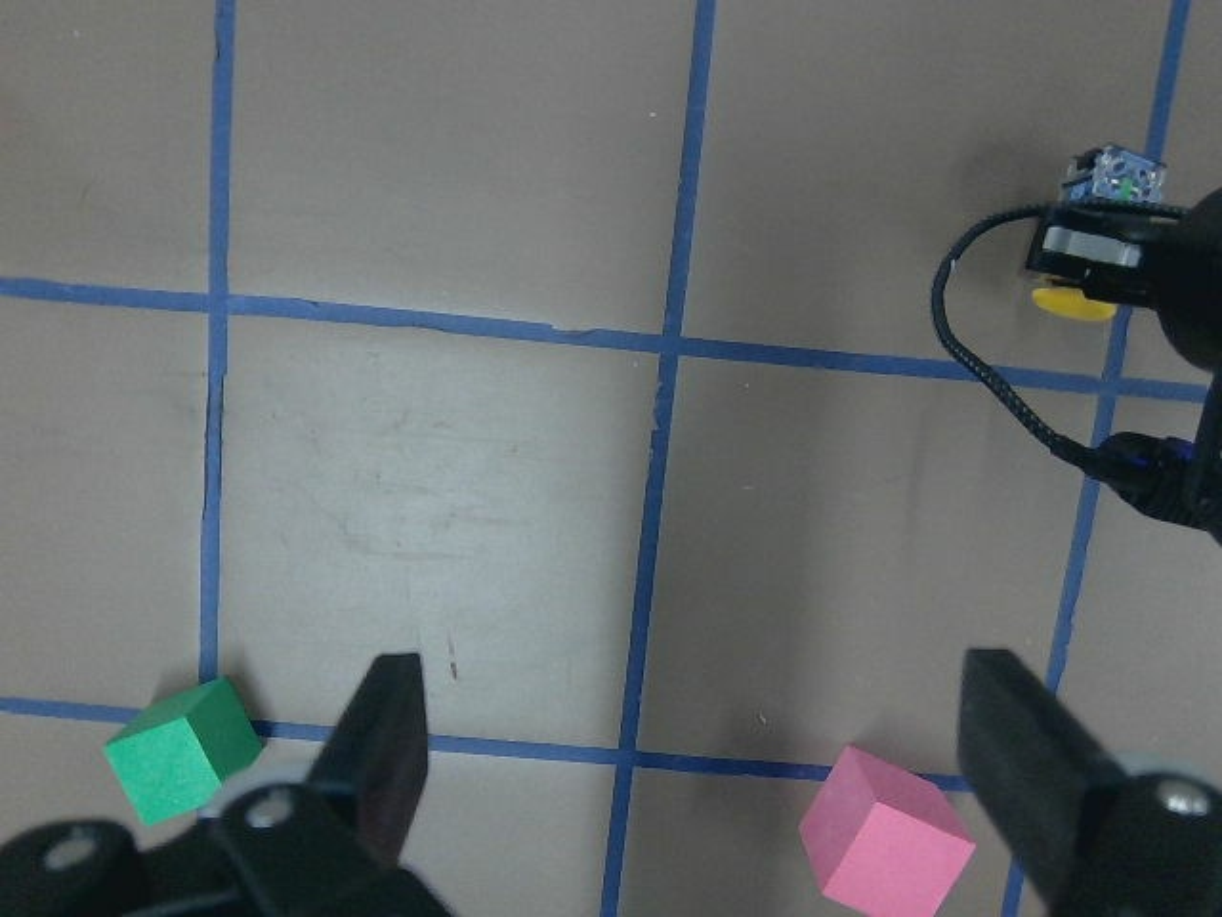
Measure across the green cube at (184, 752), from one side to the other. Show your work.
Physical span ≈ 5.9 cm
Opposite edges: (159, 701), (207, 797)
Apparent span = √((207 - 159)² + (797 - 701)²) = 107 px
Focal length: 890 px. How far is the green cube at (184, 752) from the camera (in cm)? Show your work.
Depth = focal length · physical span / apparent span = 890 · 5.9 / 107 = 49.1 cm
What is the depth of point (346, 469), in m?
0.477
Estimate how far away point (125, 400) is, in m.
0.467
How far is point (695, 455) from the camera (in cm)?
48.1
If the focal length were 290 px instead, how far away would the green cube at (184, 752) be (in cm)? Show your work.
Depth = focal length · physical span / apparent span = 290 · 5.9 / 107 = 16.0 cm
